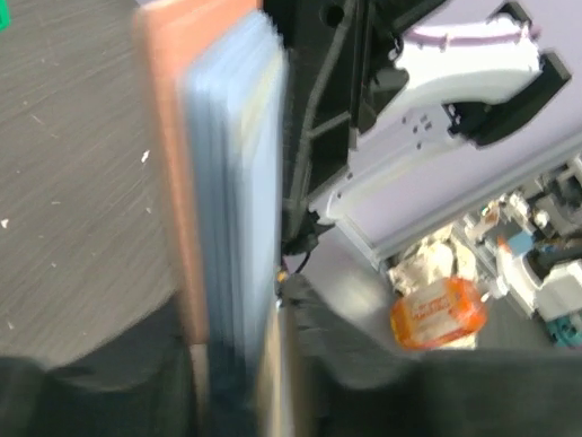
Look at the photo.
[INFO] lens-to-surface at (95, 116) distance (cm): 62.6
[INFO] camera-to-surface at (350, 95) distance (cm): 19.8
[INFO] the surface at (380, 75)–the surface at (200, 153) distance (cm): 29.1
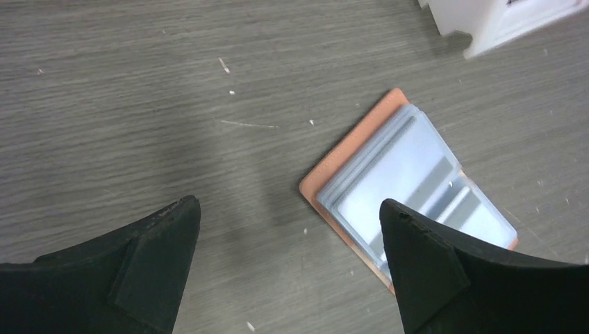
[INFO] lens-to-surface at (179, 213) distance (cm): 12.3
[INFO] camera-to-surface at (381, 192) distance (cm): 19.7
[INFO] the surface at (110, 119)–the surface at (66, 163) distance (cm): 3.4
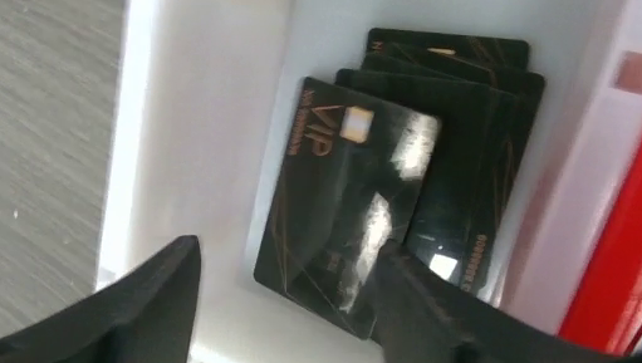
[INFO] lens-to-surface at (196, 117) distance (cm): 16.8
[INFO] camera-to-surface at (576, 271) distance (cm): 10.8
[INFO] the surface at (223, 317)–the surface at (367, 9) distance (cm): 12.5
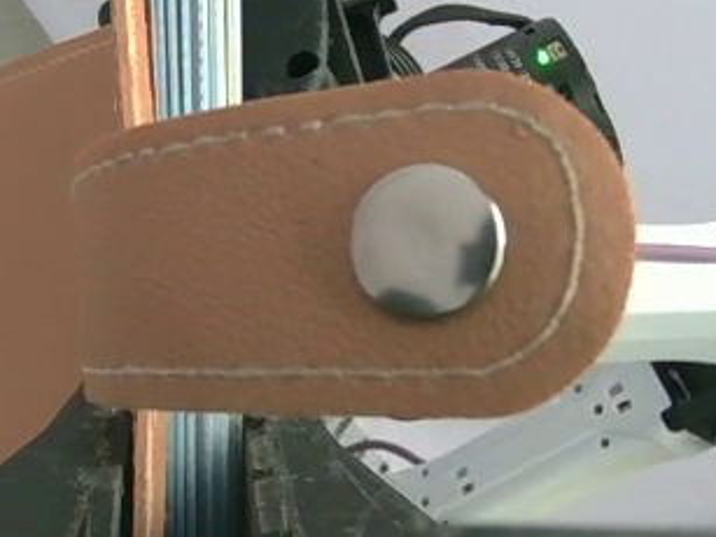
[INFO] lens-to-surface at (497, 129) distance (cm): 7.3
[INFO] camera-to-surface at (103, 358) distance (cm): 8.8
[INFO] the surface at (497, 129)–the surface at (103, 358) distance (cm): 4.0
